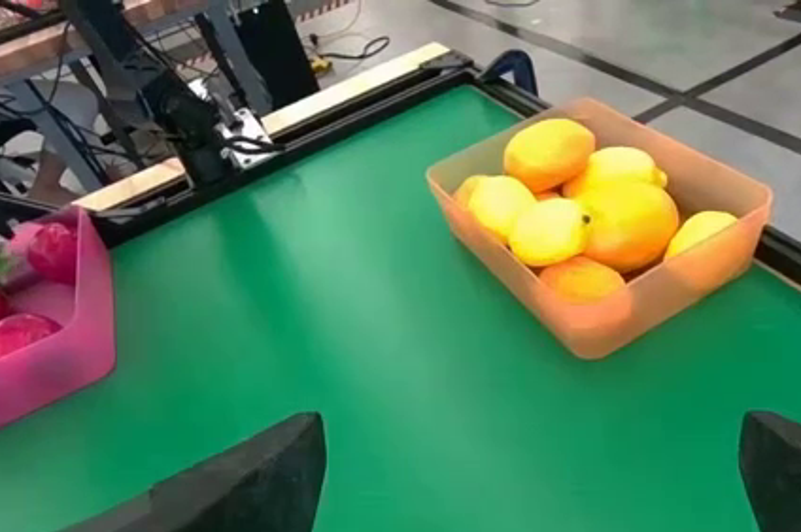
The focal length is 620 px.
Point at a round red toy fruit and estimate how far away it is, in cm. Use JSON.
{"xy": [53, 244], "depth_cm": 68.3}
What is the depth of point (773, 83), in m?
2.356
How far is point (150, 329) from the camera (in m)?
0.626
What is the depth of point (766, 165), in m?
2.010
